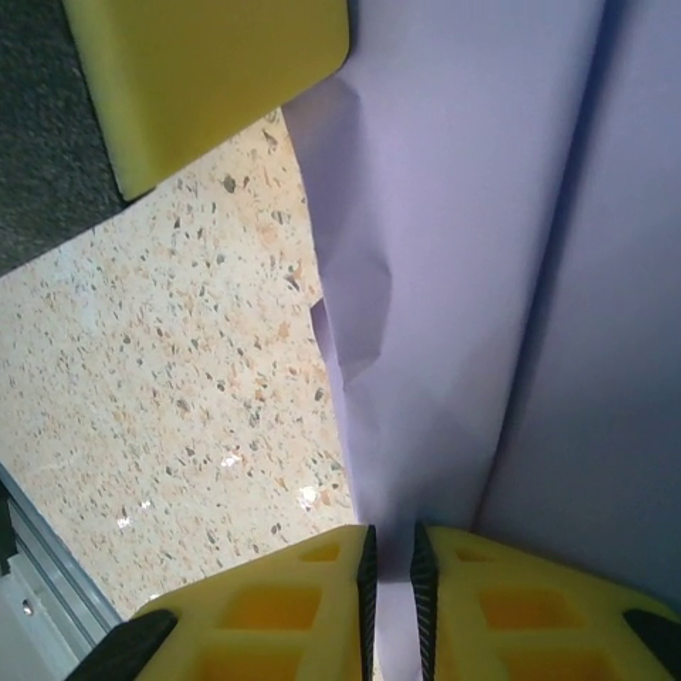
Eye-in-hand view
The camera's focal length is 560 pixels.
[request] Do you need to move left to be aligned with the paper at pixel column 528, row 256?
(A) Yes
(B) No
[reply] B
[request] From where this photo was taken, how far away is the paper at pixel column 528, row 256?
(A) 6.8 cm
(B) 11.4 cm
[reply] A
